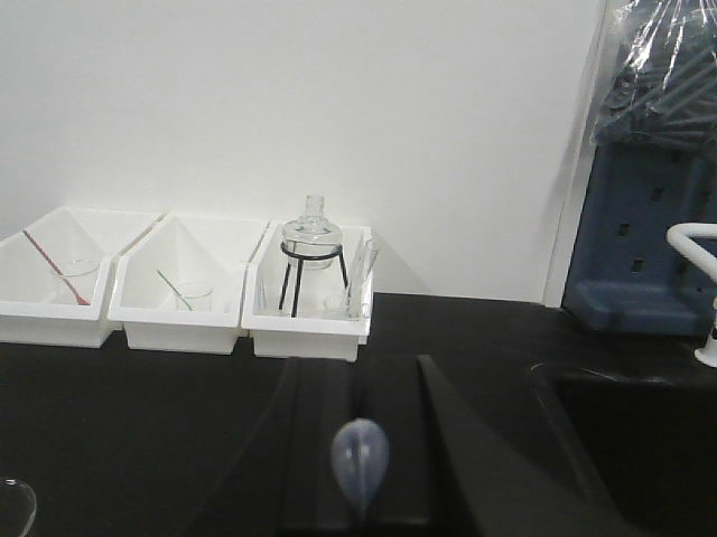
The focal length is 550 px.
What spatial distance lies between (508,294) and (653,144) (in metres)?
0.30

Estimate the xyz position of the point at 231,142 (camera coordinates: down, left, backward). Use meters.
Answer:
(-0.158, 0.182, -0.801)

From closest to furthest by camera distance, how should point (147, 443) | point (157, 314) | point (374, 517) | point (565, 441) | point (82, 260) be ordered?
point (374, 517)
point (147, 443)
point (565, 441)
point (157, 314)
point (82, 260)

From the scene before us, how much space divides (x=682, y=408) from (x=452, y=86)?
495 millimetres

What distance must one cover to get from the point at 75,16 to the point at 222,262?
0.39 meters

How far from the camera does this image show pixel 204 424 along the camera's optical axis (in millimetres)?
564

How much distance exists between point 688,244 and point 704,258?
3.3 cm

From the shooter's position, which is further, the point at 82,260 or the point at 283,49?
the point at 82,260

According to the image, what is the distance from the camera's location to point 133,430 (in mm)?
552

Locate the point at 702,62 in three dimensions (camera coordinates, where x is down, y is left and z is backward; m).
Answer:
(-0.232, -0.422, -0.680)

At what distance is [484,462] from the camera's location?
7.7 centimetres

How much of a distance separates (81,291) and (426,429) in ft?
2.47

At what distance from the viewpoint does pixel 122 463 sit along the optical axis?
509mm

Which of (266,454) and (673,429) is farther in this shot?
(673,429)

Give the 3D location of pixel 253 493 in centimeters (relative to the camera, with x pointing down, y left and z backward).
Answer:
(3.2, 1.4, -7.4)

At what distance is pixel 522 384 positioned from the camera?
2.188 ft

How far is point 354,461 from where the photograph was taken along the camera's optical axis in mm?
80

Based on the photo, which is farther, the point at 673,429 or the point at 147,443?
the point at 673,429

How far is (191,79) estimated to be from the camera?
76.9cm

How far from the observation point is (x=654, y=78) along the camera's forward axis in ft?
2.28

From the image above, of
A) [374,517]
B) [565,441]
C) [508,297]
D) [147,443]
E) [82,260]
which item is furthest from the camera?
[508,297]

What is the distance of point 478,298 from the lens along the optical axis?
0.89 m

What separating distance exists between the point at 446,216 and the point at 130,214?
0.48 metres
